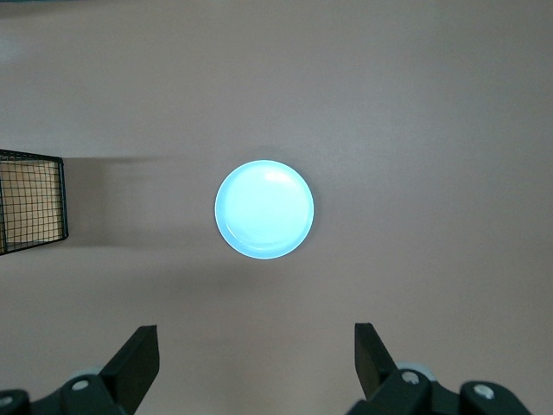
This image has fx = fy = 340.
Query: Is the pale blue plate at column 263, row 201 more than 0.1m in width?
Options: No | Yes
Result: Yes
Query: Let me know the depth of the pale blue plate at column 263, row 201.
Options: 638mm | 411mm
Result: 638mm
